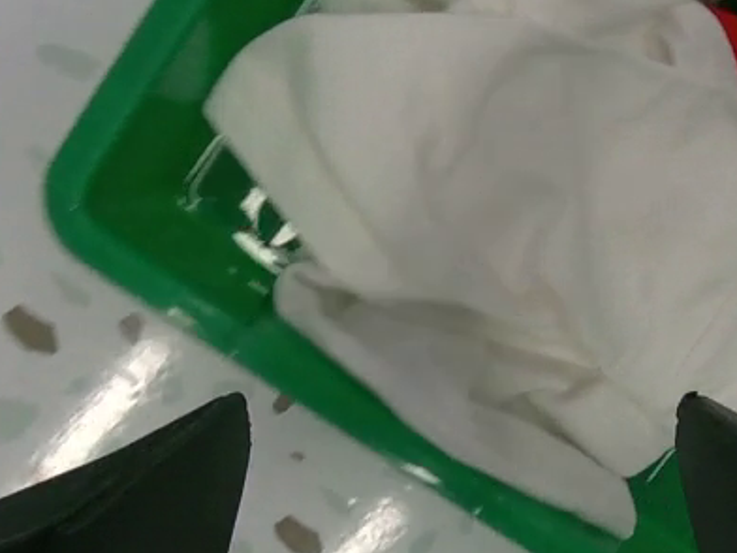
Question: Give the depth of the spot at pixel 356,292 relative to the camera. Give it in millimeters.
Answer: Looks like 220 mm.

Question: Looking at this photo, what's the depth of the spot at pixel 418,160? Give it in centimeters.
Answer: 20.2 cm, roughly.

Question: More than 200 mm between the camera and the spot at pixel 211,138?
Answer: Yes

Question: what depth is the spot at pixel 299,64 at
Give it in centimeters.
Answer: Estimated at 20.6 cm.

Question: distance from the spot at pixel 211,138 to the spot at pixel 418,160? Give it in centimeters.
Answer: I get 8.3 cm.

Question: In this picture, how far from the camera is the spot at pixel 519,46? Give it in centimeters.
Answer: 19.2 cm from the camera.

